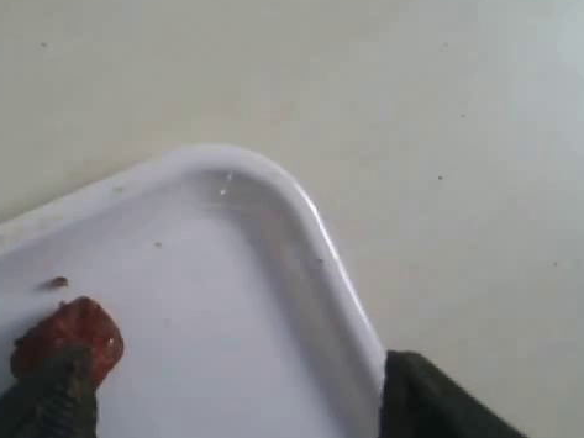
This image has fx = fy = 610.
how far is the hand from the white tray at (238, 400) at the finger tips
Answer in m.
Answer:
The white tray at (238, 400) is 0.049 metres away.
